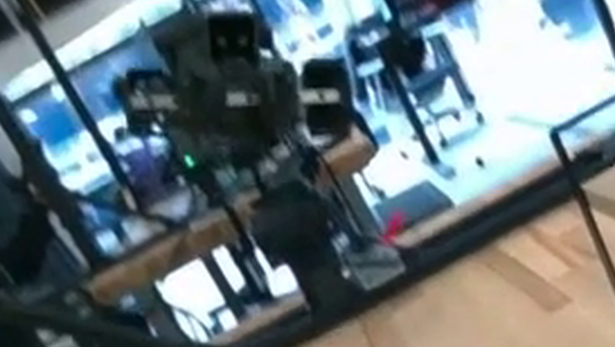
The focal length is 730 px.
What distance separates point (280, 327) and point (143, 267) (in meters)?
1.10

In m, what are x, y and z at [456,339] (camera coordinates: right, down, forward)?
(0.129, 0.144, 0.620)

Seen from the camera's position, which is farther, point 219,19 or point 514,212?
point 514,212

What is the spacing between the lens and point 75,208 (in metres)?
2.44

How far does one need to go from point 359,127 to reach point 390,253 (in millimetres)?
189

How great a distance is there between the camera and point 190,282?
74.10 inches

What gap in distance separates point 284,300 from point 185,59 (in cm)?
34.4

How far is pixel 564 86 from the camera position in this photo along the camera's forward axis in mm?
4496

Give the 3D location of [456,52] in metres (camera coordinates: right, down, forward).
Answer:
(0.894, -0.710, 4.465)

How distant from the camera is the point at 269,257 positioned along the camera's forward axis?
2.619 feet

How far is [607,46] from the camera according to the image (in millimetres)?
4478

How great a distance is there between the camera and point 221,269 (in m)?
1.87

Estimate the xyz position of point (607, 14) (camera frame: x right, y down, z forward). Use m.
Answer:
(1.797, -0.942, 4.438)

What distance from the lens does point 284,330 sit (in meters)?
0.79

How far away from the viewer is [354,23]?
14.576 ft

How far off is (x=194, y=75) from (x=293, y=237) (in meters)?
0.22

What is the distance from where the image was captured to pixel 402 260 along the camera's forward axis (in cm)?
81.1

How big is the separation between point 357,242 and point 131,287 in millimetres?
1165

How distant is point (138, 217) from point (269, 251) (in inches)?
60.19
